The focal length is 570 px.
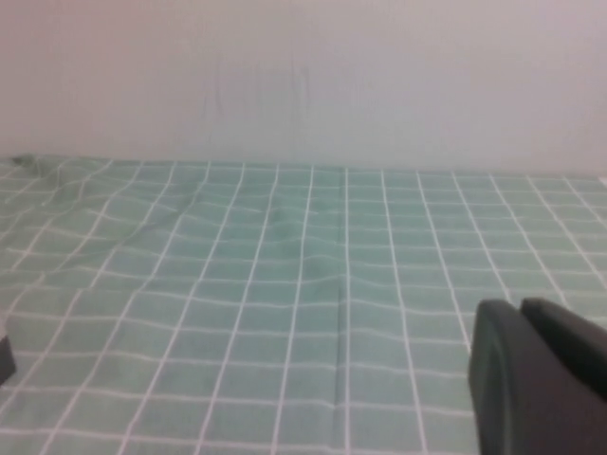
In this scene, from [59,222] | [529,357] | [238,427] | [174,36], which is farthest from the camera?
[174,36]

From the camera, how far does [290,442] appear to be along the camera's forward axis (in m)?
0.370

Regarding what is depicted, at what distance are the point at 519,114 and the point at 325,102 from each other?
0.248 metres

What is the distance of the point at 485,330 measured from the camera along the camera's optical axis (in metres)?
0.105

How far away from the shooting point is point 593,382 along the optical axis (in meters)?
0.085

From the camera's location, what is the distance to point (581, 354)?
0.294 feet

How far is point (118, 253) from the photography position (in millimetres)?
587

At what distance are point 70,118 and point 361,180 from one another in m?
0.411

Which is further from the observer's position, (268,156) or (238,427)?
(268,156)

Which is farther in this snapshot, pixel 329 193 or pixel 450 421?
pixel 329 193

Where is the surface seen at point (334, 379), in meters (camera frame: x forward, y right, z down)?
(0.422, 0.028, 0.107)

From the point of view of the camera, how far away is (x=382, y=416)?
0.390 meters

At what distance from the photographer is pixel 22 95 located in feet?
2.581

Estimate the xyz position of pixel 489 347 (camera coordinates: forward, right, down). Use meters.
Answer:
(0.098, 0.033, 0.019)

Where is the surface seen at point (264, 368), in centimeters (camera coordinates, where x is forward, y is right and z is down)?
(43.4, -2.4, 10.2)

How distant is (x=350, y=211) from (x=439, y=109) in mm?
193

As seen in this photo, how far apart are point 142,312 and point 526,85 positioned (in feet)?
1.761

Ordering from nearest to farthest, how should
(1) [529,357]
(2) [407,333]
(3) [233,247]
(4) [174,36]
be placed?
(1) [529,357], (2) [407,333], (3) [233,247], (4) [174,36]

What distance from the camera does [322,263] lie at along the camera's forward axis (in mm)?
568

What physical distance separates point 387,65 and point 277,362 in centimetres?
43.5

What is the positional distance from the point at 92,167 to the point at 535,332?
0.781 metres

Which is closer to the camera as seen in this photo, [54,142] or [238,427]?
[238,427]

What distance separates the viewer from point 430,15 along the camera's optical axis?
68.0 cm
